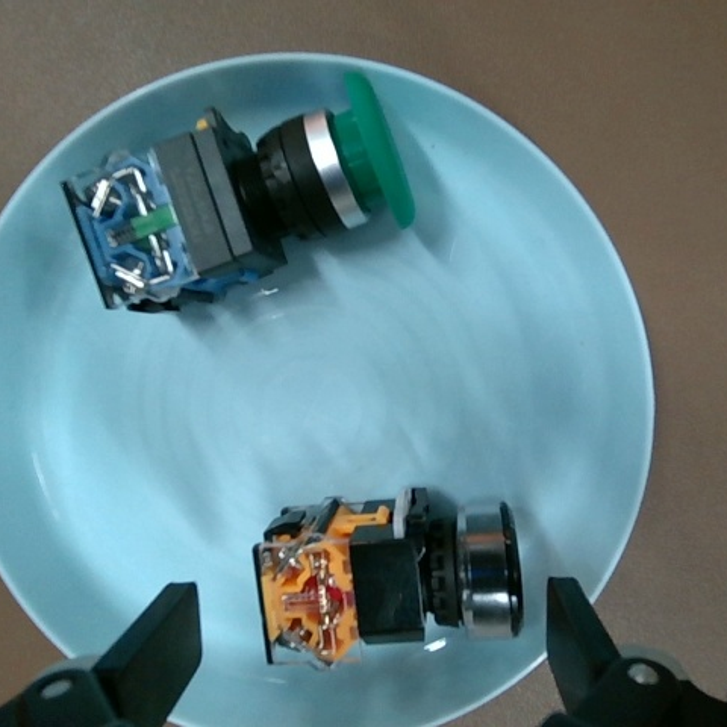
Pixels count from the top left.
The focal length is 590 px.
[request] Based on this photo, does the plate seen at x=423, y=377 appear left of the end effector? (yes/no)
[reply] no
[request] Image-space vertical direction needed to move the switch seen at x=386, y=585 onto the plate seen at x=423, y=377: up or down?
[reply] up
